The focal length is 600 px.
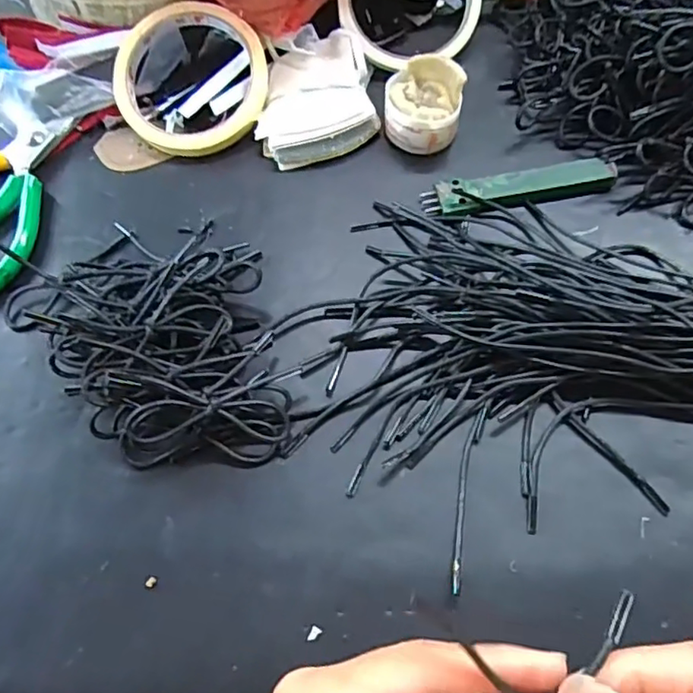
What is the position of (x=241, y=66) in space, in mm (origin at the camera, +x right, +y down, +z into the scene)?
(-65, -173, 369)

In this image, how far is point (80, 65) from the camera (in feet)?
1.245

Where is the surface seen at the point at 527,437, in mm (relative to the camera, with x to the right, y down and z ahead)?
(86, 43, 282)

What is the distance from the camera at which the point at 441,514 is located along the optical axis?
10.58 inches

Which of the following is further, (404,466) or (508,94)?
(508,94)

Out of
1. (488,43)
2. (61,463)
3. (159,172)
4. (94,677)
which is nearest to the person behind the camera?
(94,677)

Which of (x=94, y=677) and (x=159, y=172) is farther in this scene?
(x=159, y=172)

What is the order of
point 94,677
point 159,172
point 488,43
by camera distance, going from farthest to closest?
1. point 488,43
2. point 159,172
3. point 94,677

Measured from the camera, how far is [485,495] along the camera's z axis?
272 mm

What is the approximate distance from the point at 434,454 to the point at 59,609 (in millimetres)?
177

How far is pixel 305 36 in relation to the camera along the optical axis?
375 mm

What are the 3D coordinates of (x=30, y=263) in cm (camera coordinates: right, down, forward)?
(-17.5, -4.6, 33.1)

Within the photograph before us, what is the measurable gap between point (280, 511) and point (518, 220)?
8.03 inches

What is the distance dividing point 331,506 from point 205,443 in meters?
0.066

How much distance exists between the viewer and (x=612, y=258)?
1.047ft

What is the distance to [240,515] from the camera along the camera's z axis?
0.273m

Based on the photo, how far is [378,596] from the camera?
25.3 cm

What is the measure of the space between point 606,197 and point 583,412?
0.148 m

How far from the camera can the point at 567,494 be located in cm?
27.0

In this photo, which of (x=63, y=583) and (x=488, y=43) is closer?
(x=63, y=583)

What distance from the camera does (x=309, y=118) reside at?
358mm

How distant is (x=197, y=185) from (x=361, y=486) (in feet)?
0.680

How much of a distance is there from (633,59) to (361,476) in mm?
277
